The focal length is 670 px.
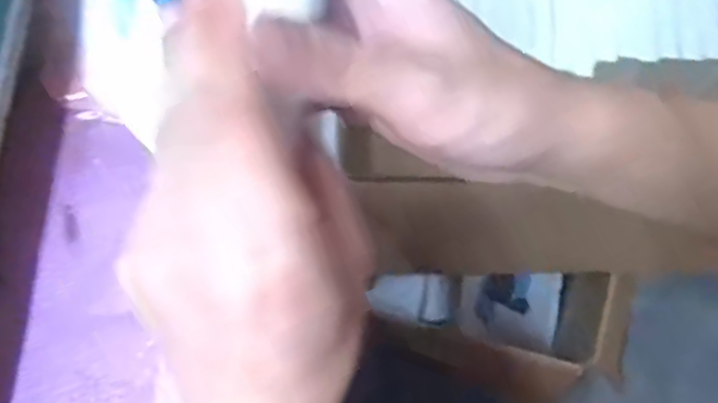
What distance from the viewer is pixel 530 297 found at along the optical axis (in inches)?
38.45

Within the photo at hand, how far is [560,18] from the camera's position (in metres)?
0.737

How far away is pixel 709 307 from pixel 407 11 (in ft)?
3.407

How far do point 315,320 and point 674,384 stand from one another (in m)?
1.040

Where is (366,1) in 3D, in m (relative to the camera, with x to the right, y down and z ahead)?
(0.003, -0.067, 0.222)

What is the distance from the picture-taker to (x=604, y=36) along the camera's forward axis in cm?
72.6

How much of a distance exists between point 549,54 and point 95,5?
20.72 inches

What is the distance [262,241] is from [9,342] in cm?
41.9

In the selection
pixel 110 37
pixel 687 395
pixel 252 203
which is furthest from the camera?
pixel 687 395

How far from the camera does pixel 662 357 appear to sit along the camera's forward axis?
1084 mm

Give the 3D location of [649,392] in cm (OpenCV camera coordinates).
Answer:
(47.1, 30.9, 108.2)

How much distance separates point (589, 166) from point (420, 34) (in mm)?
89

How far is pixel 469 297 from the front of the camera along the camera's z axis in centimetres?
96.5

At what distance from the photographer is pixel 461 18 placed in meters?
0.227

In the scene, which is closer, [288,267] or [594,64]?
[288,267]

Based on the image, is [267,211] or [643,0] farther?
[643,0]

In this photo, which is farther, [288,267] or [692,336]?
[692,336]

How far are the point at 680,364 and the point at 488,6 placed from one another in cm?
69.5

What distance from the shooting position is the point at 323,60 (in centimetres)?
19.4

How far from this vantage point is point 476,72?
0.212m

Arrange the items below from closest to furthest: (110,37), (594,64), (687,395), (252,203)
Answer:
(252,203), (110,37), (594,64), (687,395)

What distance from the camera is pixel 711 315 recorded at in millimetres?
1073

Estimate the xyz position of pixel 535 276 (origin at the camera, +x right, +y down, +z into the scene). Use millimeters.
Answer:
(258, 110, 976)
